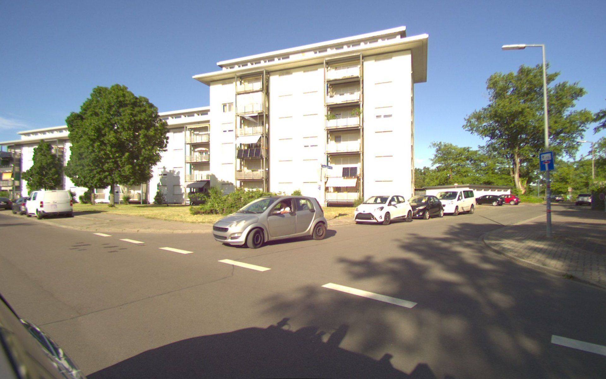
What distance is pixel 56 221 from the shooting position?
17313 millimetres

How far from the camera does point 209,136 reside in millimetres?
45162

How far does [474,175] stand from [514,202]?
15.4 metres

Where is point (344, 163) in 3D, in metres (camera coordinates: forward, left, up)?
(38.14, -5.55, 2.92)

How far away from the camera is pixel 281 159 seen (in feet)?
134

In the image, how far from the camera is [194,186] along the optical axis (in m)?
44.7

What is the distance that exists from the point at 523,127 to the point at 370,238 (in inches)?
2190

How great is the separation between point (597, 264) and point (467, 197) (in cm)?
1884

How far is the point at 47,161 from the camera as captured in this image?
42665 millimetres

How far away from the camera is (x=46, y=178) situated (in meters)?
42.9

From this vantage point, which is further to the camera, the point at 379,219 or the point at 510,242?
the point at 379,219

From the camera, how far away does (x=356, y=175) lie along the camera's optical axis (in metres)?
34.9

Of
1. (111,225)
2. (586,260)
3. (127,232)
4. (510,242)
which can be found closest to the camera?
(586,260)

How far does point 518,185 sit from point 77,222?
65.1 m

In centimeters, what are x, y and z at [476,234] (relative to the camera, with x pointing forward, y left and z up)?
(1185, -670, -169)

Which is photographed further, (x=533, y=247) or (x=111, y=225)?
(x=111, y=225)

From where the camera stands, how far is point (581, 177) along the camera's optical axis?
6722cm

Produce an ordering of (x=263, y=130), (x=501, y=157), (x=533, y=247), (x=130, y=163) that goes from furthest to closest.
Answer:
(x=501, y=157) > (x=263, y=130) > (x=130, y=163) > (x=533, y=247)

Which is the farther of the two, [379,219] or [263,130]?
[263,130]

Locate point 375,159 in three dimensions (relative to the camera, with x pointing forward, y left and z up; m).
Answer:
(36.36, -8.91, 3.27)

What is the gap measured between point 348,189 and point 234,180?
1579cm

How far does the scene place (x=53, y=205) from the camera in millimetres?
20837

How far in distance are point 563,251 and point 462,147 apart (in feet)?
201
